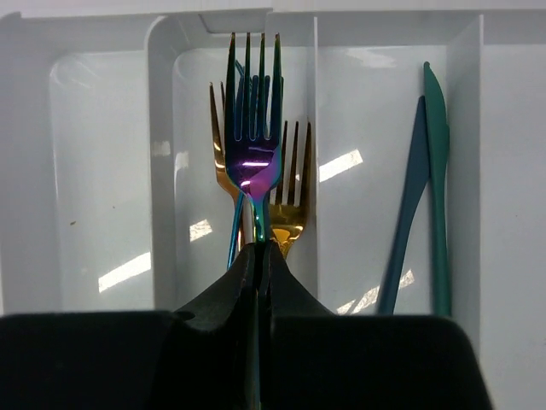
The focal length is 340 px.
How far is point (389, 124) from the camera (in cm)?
19.4
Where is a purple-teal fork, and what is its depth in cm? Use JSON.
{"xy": [252, 149], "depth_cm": 13.6}
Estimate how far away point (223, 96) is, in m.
0.189
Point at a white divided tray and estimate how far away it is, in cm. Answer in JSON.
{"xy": [116, 213], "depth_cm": 19.7}
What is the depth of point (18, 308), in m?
0.202
